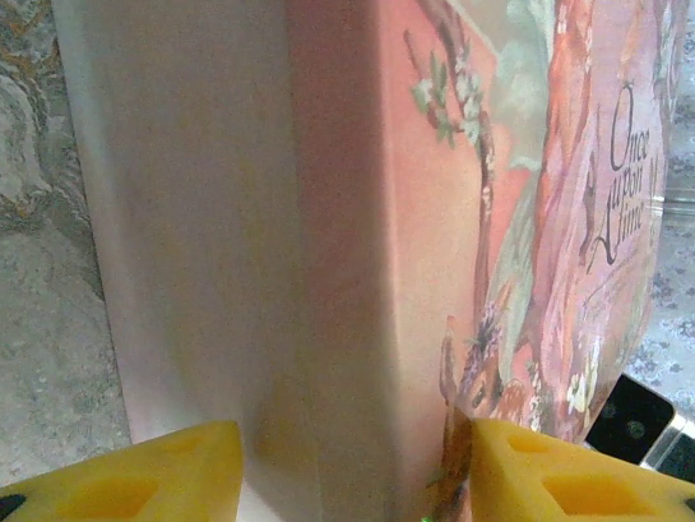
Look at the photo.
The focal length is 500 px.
closer to viewer the spot at (621,406) vs the spot at (291,169): The spot at (291,169)
depth order the spot at (185,26) vs the spot at (528,317) - farther: The spot at (528,317)
lens-to-spot at (358,91) distance: 60 mm
distance between the spot at (621,406) and the spot at (528,317): 190 mm
estimated depth of the spot at (185,44): 78 mm
